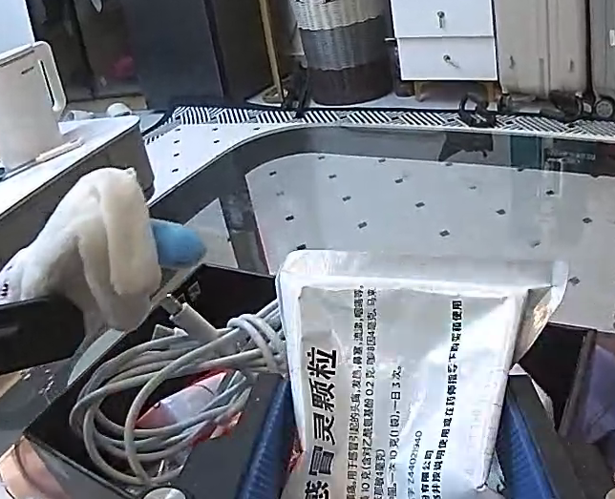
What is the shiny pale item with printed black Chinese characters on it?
A packet of cold remedy granules

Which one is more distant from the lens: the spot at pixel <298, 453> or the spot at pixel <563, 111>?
the spot at pixel <563, 111>

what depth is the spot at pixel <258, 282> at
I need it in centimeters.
26.0 centimetres

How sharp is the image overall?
It is somewhat soft and grainy, though the larger printed text can still be read.

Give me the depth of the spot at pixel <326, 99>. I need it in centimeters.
217.0 centimetres

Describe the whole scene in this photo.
An indoor room is seen from above a dark open box holding assorted household items. Behind it is a glass-topped table, with a white floor dotted with small dark marks showing through. Further back are a woven basket, a white set of drawers and a dark cabinet.

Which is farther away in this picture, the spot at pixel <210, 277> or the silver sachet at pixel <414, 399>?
the spot at pixel <210, 277>

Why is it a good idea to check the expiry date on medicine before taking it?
Medicine that is out of date may be less effective or unsafe to take.

